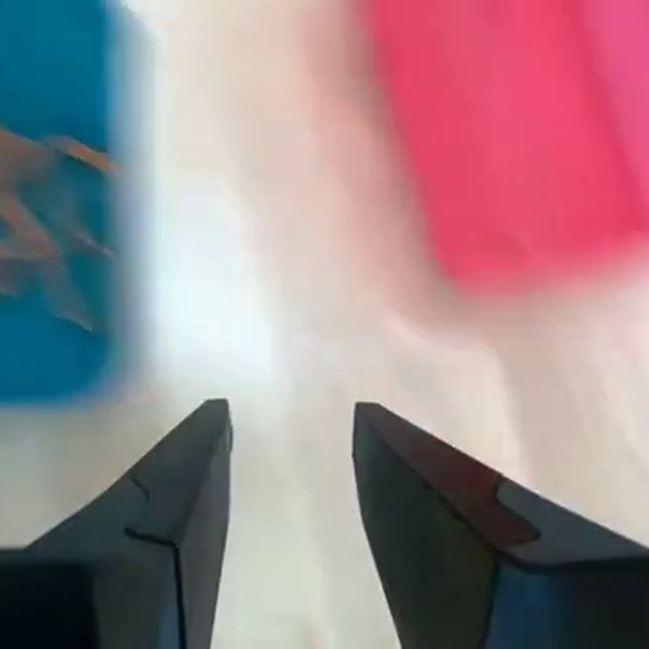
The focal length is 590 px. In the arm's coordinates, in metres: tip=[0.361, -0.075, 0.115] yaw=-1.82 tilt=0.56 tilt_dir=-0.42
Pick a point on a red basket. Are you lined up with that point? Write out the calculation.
Red basket: pixel (561, 127)
Spot straight below the gripper: (232, 433)
Offset right in the picture ≈ 0.149 m
Offset up in the picture ≈ 0.139 m
Picture right, in the arm's axes = (cos(yaw), sin(yaw)) = (cos(-1.82), sin(-1.82)) = (-0.247, -0.969)
Picture up, in the arm's axes = (-sin(yaw), cos(yaw)) = (0.969, -0.247)
Move = offset right × picture right + offset up × picture up = 0.149 × (-0.247, -0.969) + 0.139 × (0.969, -0.247) = (0.098, -0.179) m
Target = tip + move = (0.361, -0.075) + (0.098, -0.179) = (0.459, -0.254) m
Distance to move = √(0.098² + (-0.179)²) = 0.204 m
Lined up (within 0.02 m)? 0.204 ≥ 0.02, so no
